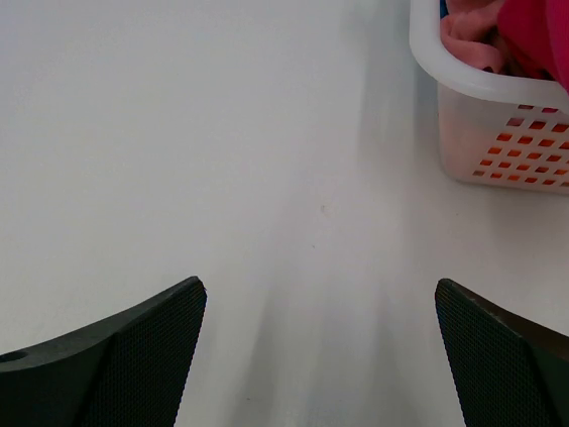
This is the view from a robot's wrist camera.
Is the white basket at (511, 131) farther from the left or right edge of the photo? left
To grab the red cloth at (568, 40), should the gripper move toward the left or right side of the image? right
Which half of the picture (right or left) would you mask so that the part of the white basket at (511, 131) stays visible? left
